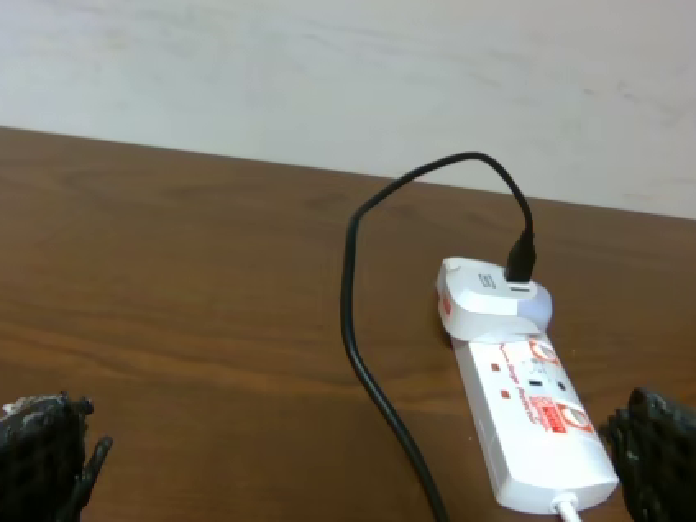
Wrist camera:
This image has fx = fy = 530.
Relative to the gripper, is the socket seen at [527, 419] on the right? -> yes
Which horizontal side of the adapter seen at [483, 294] does the robot's hand occupy in the photo? -> left
If the robot picked up the socket seen at [527, 419] and carried it over to the adapter seen at [483, 294], would it move up or down in the image? -> up
Is the gripper's fingertip position past the adapter seen at [483, 294] after moving 6 inches forward? -> no
Would the gripper's fingertips stop short of the socket seen at [527, 419] on a forward move of 3 inches? -> yes
